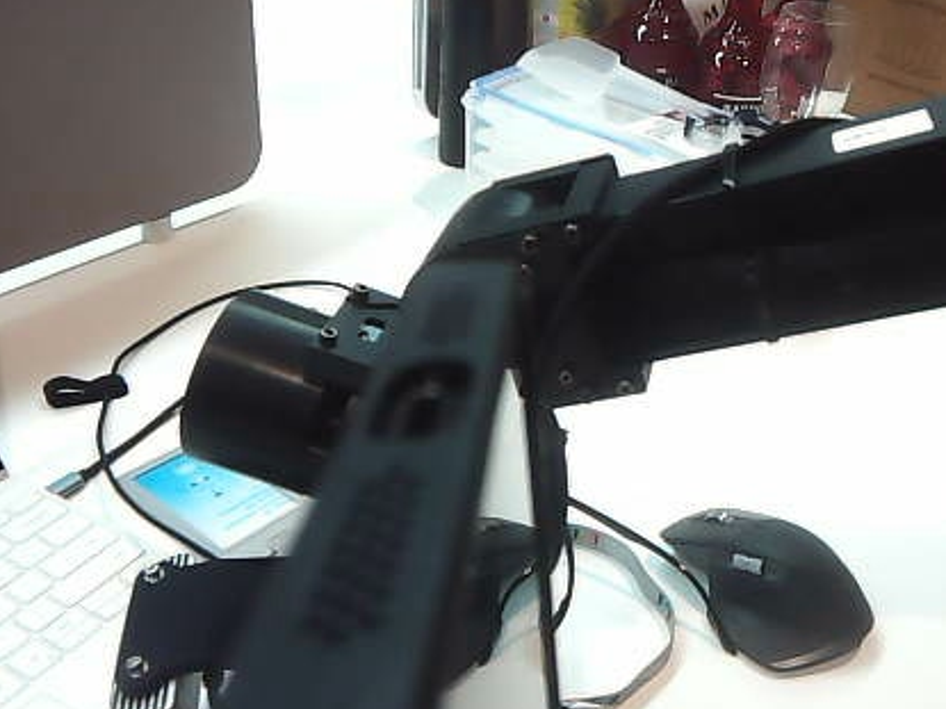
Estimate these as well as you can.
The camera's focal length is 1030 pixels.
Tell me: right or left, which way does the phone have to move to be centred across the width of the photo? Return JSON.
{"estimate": "right"}
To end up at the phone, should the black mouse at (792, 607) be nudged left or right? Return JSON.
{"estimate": "left"}
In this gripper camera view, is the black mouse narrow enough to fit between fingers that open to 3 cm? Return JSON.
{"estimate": false}
